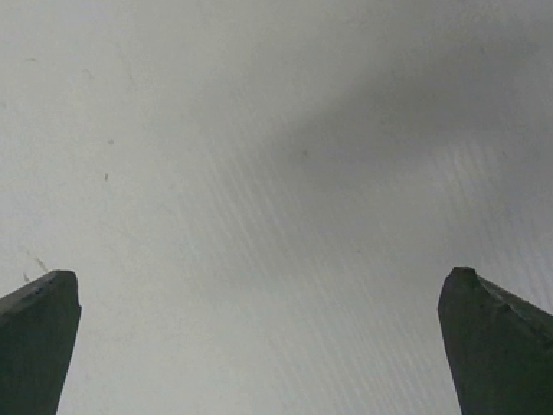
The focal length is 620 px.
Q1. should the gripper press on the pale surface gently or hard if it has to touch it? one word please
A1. gently

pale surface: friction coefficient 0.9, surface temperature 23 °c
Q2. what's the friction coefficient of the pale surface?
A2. the pale surface's friction coefficient is 0.9.

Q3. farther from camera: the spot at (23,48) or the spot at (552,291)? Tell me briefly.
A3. The more distant is the spot at (23,48).

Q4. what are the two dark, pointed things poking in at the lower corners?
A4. they look like the gripper's own fingers.

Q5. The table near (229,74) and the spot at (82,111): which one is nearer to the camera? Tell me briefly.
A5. The table near (229,74) is closest.

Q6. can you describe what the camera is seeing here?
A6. it's a close view of a plain, pale grey surface with a few tiny dark specks and a soft shadow across it. two dark gripper fingers stick in from the bottom left and bottom right, and there's nothing between them.

